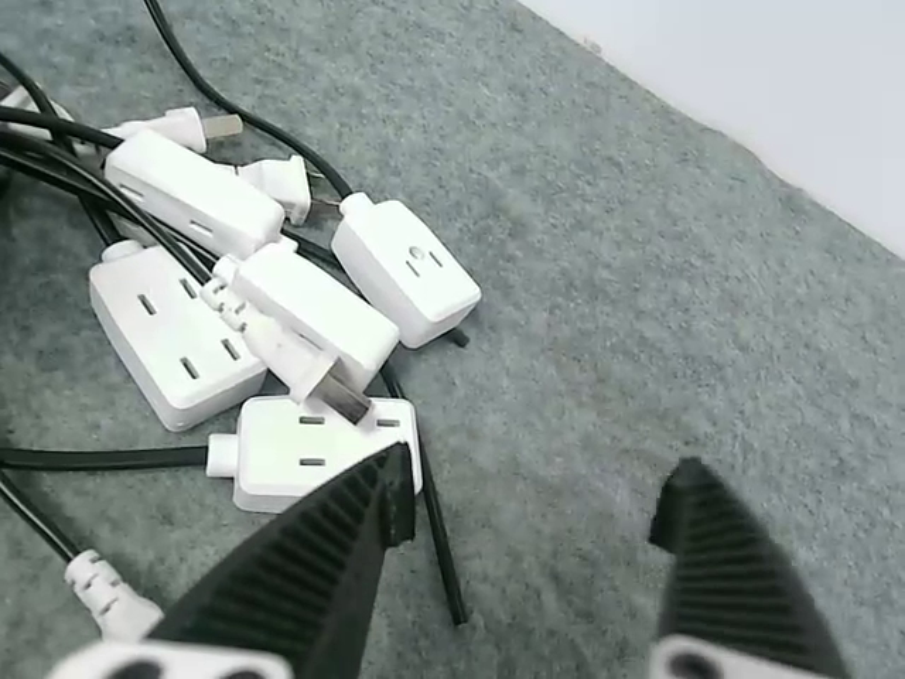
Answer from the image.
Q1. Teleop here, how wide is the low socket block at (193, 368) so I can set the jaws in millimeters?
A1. 25

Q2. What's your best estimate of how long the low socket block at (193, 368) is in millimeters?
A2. 54

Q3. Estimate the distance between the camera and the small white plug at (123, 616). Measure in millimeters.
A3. 138

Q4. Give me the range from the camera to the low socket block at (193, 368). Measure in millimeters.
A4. 164

